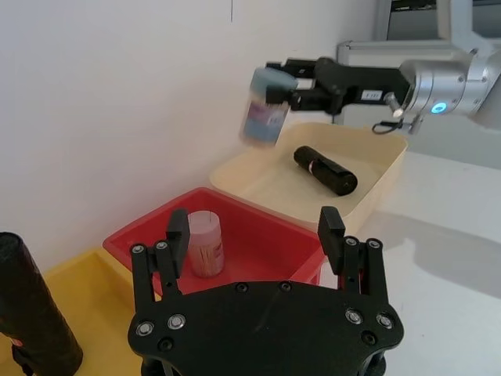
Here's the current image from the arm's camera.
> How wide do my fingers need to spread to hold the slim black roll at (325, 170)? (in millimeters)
49
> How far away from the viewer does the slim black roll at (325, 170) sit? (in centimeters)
61.2
